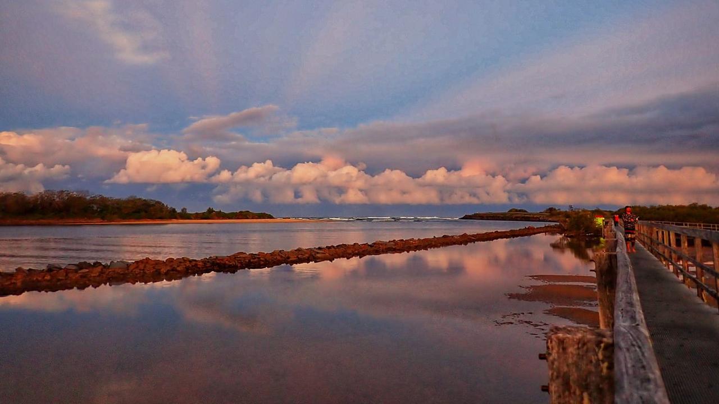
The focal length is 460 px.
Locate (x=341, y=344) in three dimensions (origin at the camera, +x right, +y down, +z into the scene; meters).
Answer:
(-0.39, 3.08, 9.88)

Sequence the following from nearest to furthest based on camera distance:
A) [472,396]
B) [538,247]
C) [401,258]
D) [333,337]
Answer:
[472,396]
[333,337]
[401,258]
[538,247]

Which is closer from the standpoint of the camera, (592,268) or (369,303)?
(369,303)

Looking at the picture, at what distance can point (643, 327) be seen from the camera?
220cm

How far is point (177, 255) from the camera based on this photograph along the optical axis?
3167 centimetres

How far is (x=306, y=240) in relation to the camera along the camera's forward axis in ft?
161

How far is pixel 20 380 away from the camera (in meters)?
8.04

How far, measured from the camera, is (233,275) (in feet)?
70.6

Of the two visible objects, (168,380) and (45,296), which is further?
(45,296)

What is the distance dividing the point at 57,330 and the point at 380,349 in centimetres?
838

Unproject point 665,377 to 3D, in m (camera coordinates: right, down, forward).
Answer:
(2.40, 1.38, 3.59)

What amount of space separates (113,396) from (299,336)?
4140 mm

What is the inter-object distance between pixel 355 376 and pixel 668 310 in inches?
191

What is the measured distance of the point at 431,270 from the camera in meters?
23.1

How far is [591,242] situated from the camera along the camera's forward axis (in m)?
42.9

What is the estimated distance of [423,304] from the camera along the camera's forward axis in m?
14.0

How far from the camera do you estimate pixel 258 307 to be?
1397 cm

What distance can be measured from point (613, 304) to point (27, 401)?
874 centimetres

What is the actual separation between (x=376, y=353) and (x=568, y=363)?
24.3 ft

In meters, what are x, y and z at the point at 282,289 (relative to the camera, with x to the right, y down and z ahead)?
(-2.92, 3.31, 17.31)

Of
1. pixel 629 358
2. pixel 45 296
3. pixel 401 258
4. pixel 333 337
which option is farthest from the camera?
pixel 401 258

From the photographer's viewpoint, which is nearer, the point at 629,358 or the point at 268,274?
the point at 629,358

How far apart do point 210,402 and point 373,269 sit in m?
17.4
